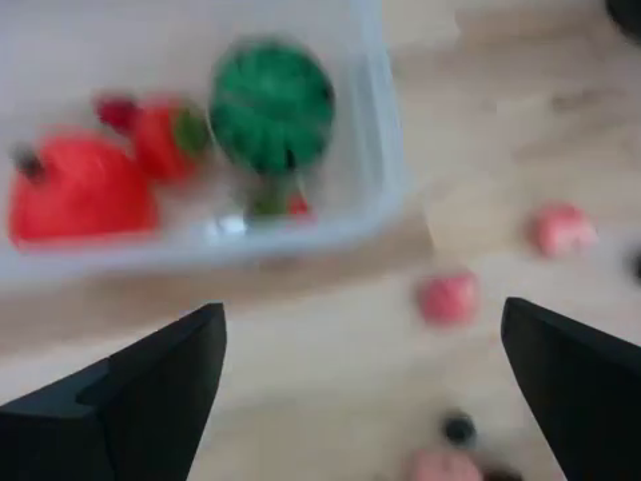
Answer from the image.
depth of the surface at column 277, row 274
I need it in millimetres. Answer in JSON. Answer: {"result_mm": 236}
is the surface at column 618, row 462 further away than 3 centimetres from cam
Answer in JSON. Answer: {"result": true}
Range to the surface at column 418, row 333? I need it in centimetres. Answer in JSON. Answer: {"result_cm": 23.6}
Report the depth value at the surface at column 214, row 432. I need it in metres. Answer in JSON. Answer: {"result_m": 0.216}
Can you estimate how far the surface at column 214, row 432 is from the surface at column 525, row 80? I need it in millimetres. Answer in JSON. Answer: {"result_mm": 279}
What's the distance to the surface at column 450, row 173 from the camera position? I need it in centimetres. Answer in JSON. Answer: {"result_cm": 25.8}
